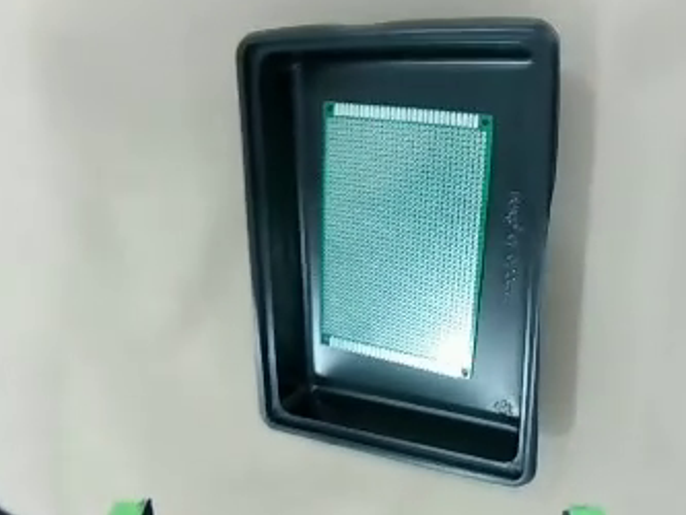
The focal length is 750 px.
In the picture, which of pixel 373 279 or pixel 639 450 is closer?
pixel 639 450

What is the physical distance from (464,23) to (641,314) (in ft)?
0.448

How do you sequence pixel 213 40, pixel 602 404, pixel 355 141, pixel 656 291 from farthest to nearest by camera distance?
pixel 213 40 → pixel 355 141 → pixel 602 404 → pixel 656 291

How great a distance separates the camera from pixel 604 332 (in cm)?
29.6

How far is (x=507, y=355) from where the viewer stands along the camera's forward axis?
31.9 centimetres

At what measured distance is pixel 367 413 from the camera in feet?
1.151

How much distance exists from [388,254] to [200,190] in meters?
0.112

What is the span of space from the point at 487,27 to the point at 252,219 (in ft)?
0.443

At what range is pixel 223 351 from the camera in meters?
0.403

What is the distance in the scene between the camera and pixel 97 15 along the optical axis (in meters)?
0.390

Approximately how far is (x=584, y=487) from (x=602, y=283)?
0.323ft

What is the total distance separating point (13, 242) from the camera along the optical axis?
0.478 metres

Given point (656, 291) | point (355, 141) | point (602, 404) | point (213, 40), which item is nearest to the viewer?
point (656, 291)

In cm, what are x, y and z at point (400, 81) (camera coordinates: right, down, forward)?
(2.5, -7.6, 31.2)

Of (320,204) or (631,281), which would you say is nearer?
(631,281)

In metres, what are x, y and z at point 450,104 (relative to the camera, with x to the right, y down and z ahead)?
(0.045, -0.065, 0.305)

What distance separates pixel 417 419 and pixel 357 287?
0.069 meters

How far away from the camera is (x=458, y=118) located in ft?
1.001

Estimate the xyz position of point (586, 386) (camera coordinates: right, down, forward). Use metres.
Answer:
(0.106, 0.055, 0.305)

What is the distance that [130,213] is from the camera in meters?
0.413

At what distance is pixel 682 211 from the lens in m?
0.268

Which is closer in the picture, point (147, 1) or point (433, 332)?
point (433, 332)

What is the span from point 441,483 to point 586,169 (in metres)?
0.171
